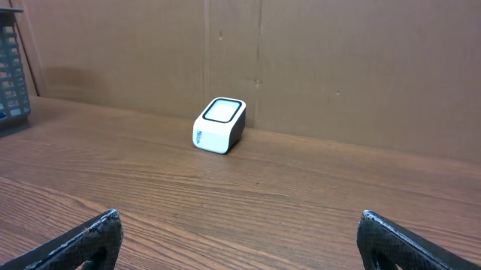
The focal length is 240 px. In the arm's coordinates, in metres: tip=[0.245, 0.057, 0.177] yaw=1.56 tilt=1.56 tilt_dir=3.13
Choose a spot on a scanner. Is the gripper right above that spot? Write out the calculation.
Scanner: pixel (220, 125)
Going straight down, the gripper lands: below the picture
Offset right in the picture ≈ -0.035 m
Offset up in the picture ≈ 0.408 m
Picture right, in the arm's axes = (cos(yaw), sin(yaw)) = (cos(1.56), sin(1.56)) = (0.011, 1.000)
Picture up, in the arm's axes = (-sin(yaw), cos(yaw)) = (-1.000, 0.011)
Move = offset right * picture right + offset up * picture up = -0.035 * (0.011, 1.000) + 0.408 * (-1.000, 0.011) = (-0.408, -0.031) m
Target = tip + move = (0.245, 0.057) + (-0.408, -0.031) = (-0.163, 0.026) m
Length of the move = sqrt((-0.408)^2 + (-0.031)^2) = 0.409 m
Lined up (within 0.02 m)? 0.409 >= 0.02, so no
